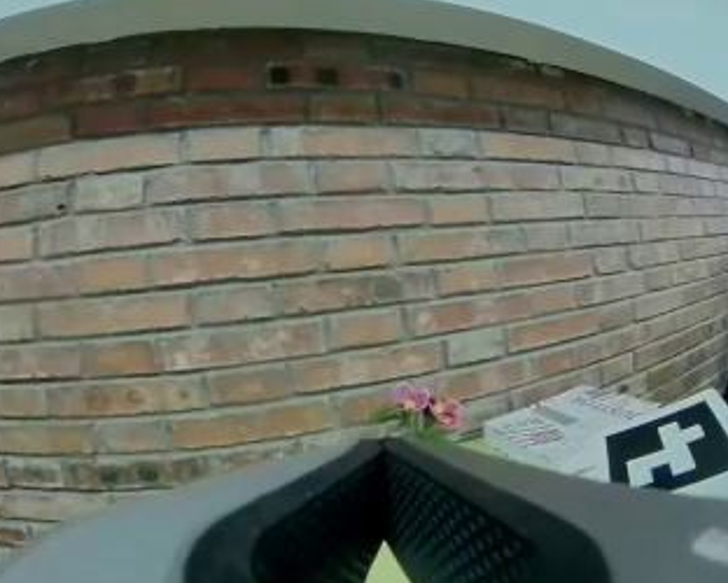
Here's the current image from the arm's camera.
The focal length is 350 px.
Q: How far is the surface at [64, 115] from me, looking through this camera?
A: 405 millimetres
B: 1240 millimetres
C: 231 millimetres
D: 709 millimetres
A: A
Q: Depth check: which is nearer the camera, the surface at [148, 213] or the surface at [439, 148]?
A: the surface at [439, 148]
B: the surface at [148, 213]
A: B
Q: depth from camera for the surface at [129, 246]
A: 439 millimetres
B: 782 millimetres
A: A
